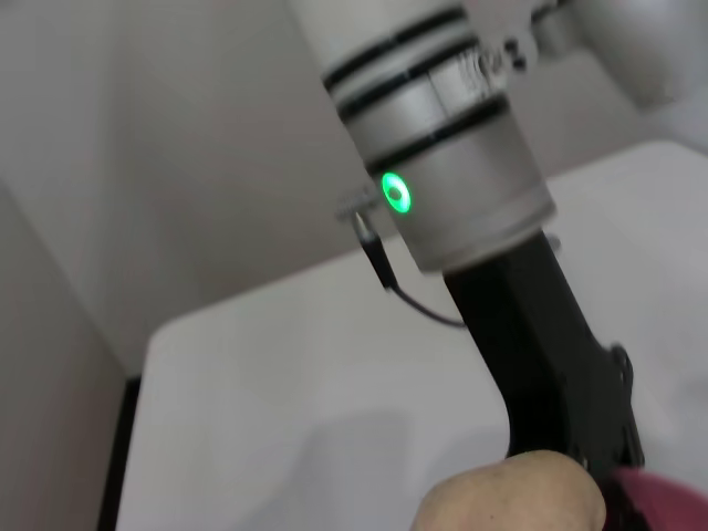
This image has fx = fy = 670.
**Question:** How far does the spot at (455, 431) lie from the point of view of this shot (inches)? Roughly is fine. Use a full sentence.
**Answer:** From where the picture was taken, the spot at (455, 431) is about 17 inches away.

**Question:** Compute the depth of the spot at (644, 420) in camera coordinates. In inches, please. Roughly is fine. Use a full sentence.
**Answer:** In camera coordinates, the spot at (644, 420) has a depth of 15 inches.

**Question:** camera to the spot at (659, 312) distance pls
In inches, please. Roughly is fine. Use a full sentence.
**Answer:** The camera is separated from the spot at (659, 312) by 18 inches.

